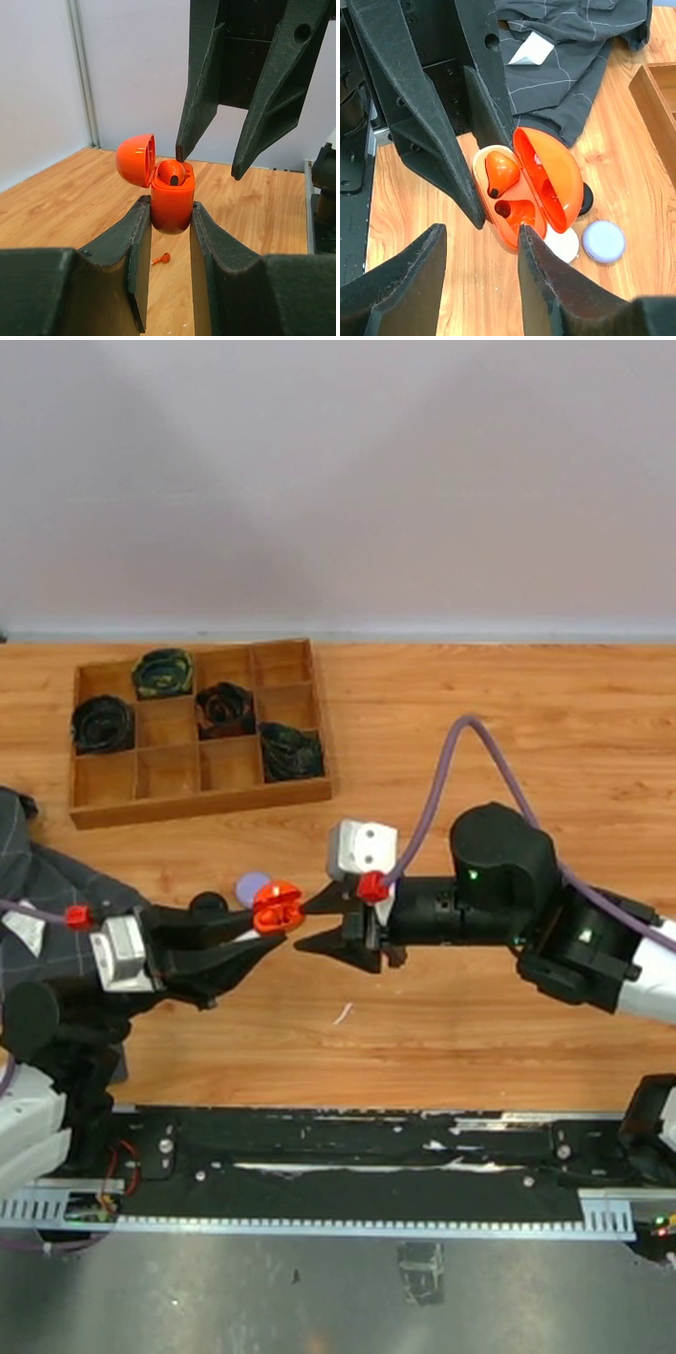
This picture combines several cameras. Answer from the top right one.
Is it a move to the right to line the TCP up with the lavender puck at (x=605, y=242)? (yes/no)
yes
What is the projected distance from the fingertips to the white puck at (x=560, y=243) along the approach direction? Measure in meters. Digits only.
0.14
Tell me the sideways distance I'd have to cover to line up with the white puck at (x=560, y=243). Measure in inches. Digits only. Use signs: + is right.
3
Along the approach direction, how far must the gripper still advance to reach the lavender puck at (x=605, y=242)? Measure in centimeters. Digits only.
14
